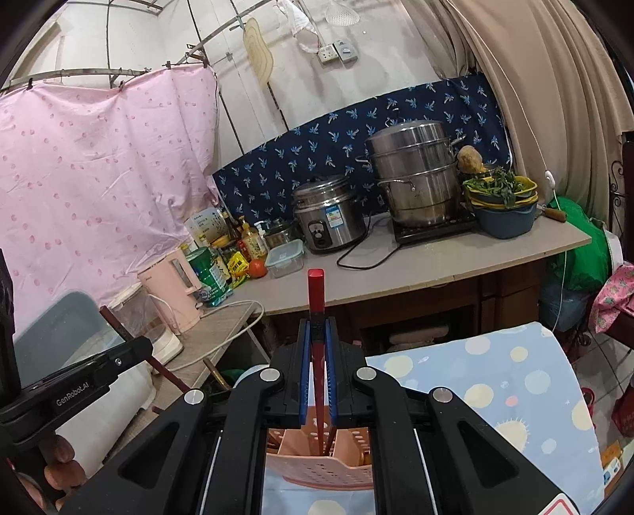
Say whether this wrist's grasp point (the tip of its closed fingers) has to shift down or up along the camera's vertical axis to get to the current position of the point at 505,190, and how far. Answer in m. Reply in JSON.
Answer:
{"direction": "up", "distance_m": 0.230}

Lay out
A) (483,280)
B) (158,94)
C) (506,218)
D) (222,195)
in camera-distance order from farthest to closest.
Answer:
(222,195) > (158,94) > (483,280) > (506,218)

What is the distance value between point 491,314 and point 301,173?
1.00 metres

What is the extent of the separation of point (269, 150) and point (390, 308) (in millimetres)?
887

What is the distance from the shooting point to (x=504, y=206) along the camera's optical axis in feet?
1.62

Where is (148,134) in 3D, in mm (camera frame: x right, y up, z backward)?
(-768, 596, -787)

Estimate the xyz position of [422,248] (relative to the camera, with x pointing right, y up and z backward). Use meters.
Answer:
(0.319, 0.054, -0.708)

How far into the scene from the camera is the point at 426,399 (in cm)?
6.5

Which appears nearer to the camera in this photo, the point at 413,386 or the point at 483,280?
the point at 413,386

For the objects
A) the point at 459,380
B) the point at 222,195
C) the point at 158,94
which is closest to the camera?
the point at 459,380

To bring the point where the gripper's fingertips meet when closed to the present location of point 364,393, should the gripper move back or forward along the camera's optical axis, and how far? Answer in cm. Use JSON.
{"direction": "back", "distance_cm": 5.8}

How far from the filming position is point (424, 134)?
1.931 ft

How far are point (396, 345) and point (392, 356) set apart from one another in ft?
2.26

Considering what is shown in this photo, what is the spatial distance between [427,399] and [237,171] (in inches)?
51.07

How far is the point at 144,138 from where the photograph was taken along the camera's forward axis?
779mm

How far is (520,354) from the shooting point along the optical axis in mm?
292

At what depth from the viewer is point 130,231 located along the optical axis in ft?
2.29

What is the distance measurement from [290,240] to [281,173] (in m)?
0.34

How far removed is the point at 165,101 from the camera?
795mm

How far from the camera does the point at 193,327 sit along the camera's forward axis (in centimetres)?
71.3

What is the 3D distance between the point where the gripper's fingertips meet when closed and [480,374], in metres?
0.34

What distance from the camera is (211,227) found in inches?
45.50

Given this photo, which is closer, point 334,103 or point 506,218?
point 506,218

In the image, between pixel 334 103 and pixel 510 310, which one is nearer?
pixel 510 310

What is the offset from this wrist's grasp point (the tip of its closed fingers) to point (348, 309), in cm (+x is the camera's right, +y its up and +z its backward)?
(9.2, -9.9, -62.9)

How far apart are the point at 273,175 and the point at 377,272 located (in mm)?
754

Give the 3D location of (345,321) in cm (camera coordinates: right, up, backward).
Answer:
(9.1, -18.5, -81.3)
